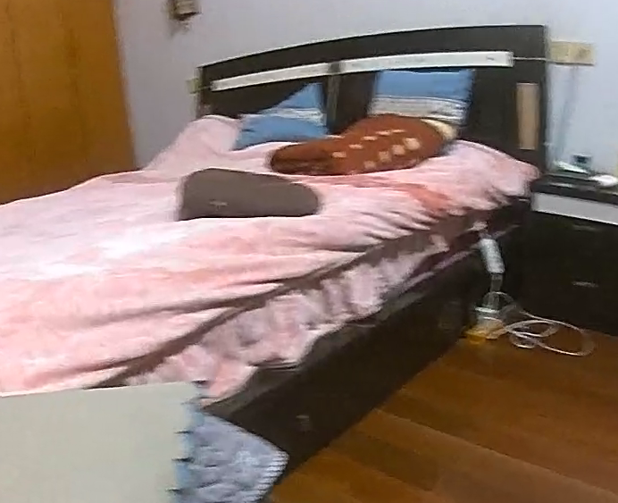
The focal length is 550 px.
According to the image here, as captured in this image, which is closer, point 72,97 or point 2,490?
point 2,490

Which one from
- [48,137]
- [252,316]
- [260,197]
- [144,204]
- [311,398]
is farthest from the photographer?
[48,137]

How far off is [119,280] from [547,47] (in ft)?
5.808

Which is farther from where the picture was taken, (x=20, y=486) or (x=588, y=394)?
(x=588, y=394)

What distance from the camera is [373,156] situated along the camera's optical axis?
1.662m

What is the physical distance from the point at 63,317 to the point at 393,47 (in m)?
1.913

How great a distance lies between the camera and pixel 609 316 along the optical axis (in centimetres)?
157.6

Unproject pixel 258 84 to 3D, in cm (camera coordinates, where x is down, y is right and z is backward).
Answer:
(-87.7, -24.9, -274.7)

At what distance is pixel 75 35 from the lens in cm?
324.2

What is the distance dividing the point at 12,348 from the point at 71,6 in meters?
3.284

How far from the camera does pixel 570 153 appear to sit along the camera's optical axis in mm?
1891

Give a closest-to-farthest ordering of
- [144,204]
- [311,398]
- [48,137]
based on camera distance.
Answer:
[311,398] → [144,204] → [48,137]

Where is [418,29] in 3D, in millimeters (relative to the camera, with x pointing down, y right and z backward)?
(-970, 458, -2178)

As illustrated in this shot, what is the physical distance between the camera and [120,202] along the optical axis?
5.235 feet

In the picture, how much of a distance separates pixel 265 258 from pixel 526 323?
1.070 m

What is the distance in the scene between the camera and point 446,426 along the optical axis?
3.926ft

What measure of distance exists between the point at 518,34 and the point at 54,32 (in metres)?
2.761

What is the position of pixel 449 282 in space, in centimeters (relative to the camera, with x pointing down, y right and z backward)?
(7.8, 39.3, -150.2)

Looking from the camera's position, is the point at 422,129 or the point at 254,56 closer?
the point at 422,129

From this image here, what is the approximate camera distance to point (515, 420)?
1.198 meters

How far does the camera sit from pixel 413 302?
4.444ft

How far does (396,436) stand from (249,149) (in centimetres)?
147.4

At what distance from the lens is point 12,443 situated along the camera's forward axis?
1.344ft
